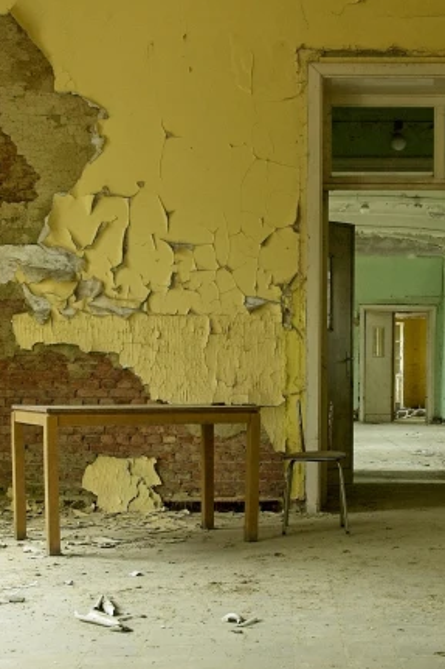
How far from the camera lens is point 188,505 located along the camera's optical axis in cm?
611

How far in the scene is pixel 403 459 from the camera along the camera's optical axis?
989 cm

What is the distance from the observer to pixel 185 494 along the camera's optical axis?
6121 millimetres

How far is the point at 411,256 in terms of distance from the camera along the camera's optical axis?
686 inches

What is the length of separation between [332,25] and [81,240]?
2.04m

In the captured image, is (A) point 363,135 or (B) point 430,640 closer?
(B) point 430,640

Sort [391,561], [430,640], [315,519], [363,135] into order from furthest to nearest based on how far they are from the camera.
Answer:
[363,135]
[315,519]
[391,561]
[430,640]

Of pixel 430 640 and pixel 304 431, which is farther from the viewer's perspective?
pixel 304 431

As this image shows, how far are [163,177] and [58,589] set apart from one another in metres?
2.94

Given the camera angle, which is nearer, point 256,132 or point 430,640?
point 430,640

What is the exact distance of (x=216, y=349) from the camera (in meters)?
6.11

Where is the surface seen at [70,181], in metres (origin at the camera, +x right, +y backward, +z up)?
(-0.93, -6.16, 0.94)

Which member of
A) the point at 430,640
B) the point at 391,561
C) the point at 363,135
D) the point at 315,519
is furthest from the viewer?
the point at 363,135

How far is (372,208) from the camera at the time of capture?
43.2 ft

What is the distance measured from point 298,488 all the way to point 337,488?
2.21ft

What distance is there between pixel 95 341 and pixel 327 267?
1599 mm

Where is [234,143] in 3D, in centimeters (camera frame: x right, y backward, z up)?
(8, -613, 118)

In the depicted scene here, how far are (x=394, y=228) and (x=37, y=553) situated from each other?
35.5 feet

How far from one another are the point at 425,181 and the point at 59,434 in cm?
285

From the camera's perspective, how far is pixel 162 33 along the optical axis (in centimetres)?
618

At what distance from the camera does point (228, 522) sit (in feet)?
18.8

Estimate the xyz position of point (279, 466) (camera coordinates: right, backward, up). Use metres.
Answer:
(0.36, -6.05, -0.83)

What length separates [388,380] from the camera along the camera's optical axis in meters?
18.4
